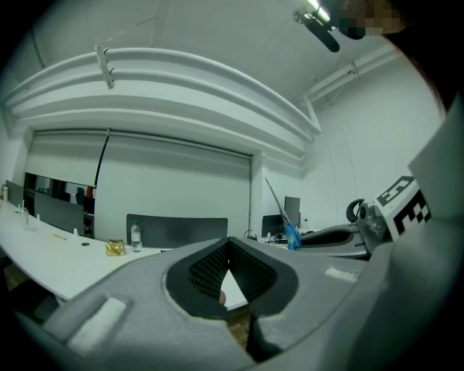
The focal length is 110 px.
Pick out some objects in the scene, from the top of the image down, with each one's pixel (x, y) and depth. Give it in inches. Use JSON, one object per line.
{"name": "white roller blind", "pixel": [139, 176], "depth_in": 35.4}
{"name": "black computer monitor", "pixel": [291, 206], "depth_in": 44.3}
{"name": "black computer monitor", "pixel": [273, 224], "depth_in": 47.2}
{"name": "clear plastic bottle", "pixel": [136, 245], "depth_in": 21.8}

